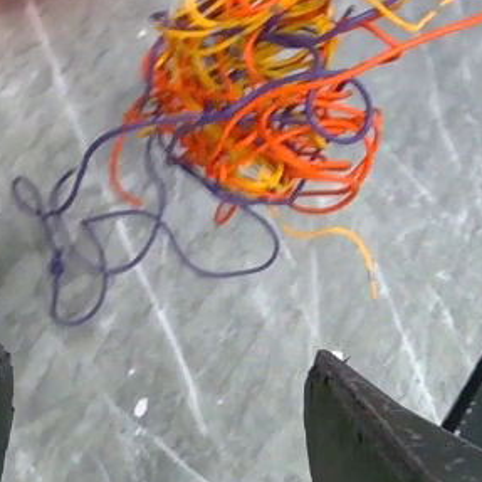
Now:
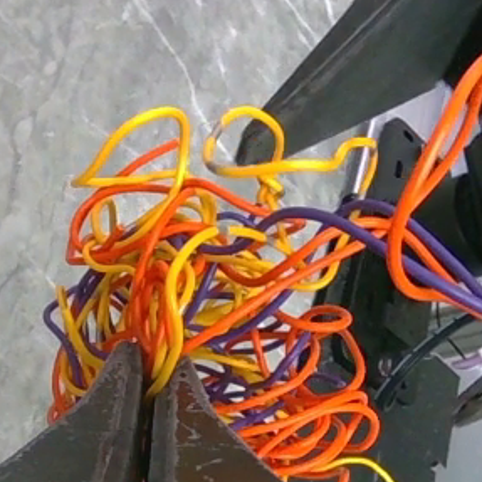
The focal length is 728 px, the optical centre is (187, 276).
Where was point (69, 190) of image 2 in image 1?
hidden
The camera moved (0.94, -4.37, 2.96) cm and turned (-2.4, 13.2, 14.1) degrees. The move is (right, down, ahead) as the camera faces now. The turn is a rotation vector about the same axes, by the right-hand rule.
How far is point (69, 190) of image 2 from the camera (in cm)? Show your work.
In image 1: hidden, so can't triangulate
Depth by eye ≈ 34.1 cm
